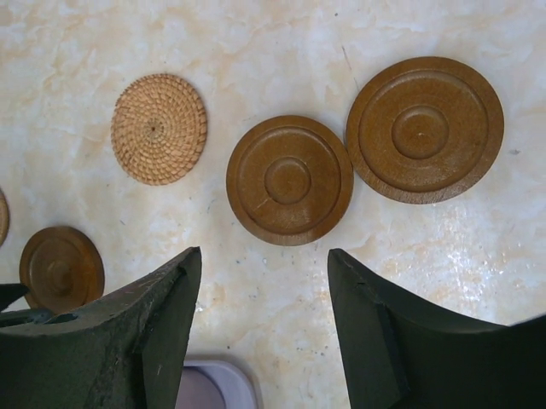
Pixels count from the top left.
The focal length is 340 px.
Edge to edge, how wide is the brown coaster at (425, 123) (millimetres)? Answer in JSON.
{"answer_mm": 109}
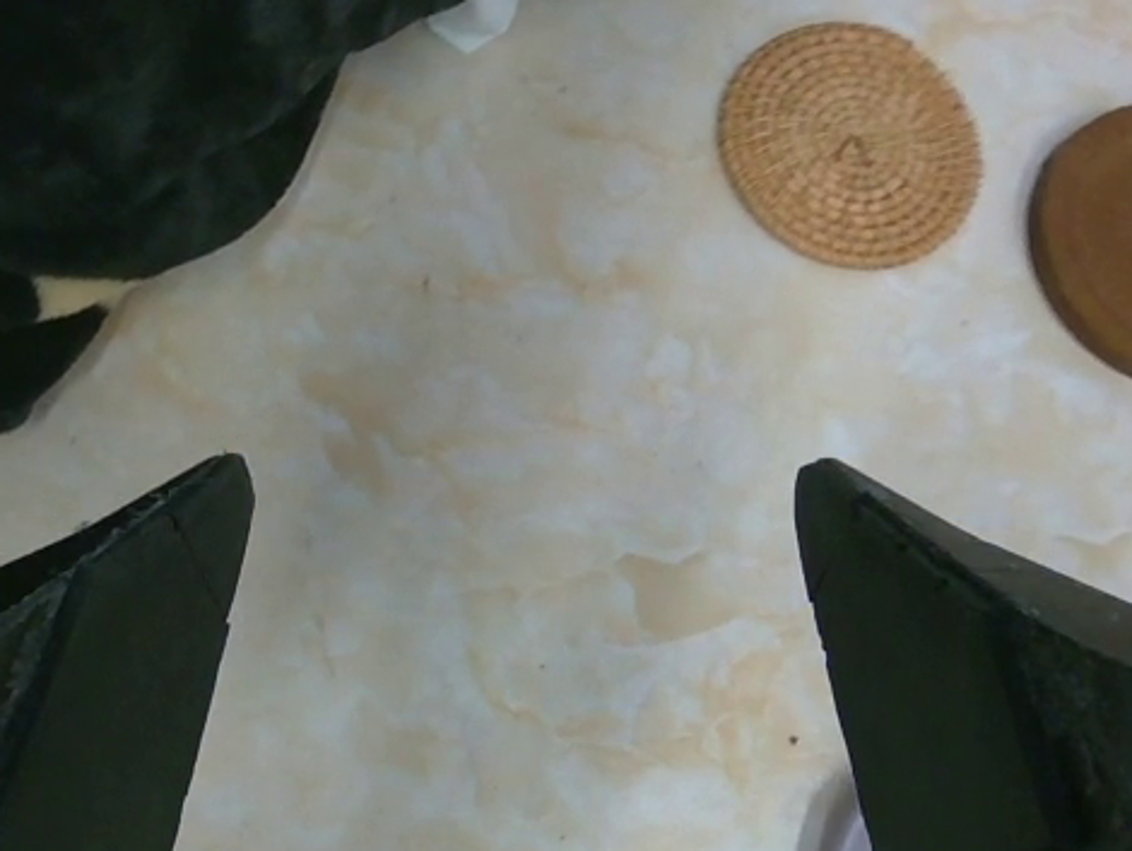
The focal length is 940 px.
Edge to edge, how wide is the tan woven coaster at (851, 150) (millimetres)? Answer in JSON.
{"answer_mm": 98}
